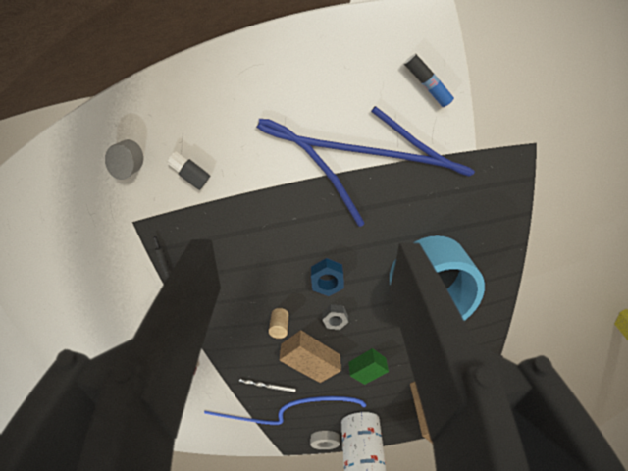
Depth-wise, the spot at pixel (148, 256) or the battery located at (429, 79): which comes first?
The battery located at (429, 79).
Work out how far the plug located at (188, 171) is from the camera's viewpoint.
10.0 inches.
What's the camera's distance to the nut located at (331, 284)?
12.6 inches.
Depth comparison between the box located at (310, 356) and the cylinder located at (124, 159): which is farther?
The box.
